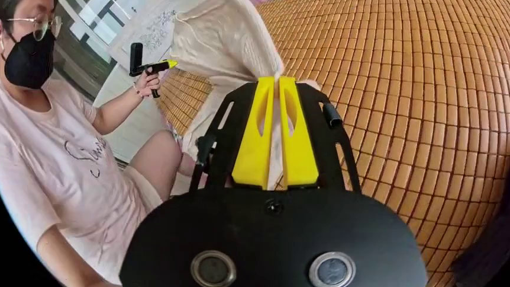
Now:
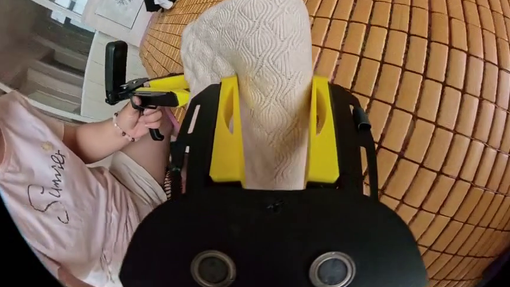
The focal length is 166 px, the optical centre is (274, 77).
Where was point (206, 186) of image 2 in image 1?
on the gripper
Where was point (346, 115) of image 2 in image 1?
moved
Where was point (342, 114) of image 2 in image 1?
moved
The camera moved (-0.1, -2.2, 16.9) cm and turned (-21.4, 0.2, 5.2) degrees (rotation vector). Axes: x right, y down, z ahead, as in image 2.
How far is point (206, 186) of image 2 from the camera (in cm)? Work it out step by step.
In image 1: it moves with the camera, so can't triangulate
Estimated depth ≈ 5.3 cm
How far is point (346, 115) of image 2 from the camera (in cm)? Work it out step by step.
In image 1: it moved, so can't triangulate
Estimated depth ≈ 8.3 cm
